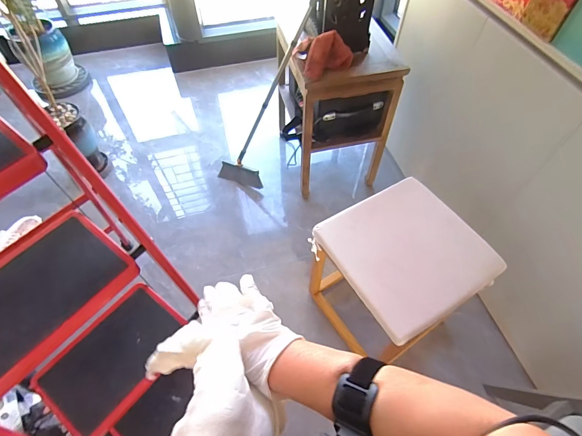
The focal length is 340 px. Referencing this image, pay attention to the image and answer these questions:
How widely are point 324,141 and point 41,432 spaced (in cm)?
127.1

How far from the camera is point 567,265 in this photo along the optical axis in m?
1.061

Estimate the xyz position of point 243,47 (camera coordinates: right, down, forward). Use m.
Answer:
(-0.311, -1.121, 2.225)

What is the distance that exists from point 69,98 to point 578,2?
2458 millimetres

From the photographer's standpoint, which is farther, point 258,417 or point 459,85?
point 459,85

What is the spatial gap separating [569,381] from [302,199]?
3.900 ft

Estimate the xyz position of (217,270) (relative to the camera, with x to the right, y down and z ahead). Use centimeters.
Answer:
(-30.8, 22.2, 142.2)

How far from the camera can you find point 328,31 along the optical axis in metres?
1.080

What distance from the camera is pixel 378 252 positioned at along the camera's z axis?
930 millimetres

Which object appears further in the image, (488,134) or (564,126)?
(488,134)

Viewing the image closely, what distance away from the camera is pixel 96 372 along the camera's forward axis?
0.741m

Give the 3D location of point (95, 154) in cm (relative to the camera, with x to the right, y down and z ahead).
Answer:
(-94.7, -30.6, 164.2)

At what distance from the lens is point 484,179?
128.1 cm

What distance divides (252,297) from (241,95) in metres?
2.005

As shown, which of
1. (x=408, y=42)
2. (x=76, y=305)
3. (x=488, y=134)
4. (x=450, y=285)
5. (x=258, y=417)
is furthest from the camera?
(x=408, y=42)

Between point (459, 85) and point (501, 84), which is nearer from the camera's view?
point (501, 84)

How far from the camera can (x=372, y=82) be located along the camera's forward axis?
1142 millimetres

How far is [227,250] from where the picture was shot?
1482 mm

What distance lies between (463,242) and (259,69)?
1.678m

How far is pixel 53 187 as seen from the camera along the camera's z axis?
158.9cm

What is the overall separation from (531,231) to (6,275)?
4.658ft

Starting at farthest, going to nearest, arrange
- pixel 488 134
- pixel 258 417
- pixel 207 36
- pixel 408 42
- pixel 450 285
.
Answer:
pixel 207 36 > pixel 408 42 > pixel 488 134 > pixel 450 285 > pixel 258 417

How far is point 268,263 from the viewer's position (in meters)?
1.423
